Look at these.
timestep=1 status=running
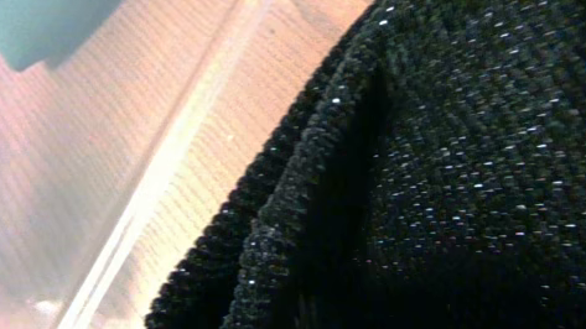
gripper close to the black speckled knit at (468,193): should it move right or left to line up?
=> right
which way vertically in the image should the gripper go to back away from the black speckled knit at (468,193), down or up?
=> down
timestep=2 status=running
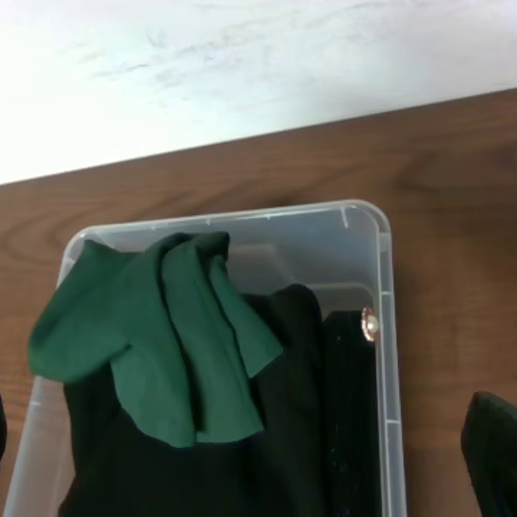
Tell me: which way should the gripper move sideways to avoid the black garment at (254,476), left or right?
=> left
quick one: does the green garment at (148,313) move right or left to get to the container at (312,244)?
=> right
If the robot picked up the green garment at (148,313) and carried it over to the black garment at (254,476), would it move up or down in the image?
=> down
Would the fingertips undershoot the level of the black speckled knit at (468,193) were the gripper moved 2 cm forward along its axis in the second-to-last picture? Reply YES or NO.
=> YES
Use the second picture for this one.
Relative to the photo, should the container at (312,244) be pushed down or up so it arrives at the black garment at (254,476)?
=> down
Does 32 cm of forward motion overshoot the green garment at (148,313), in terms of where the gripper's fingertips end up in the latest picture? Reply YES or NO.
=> YES
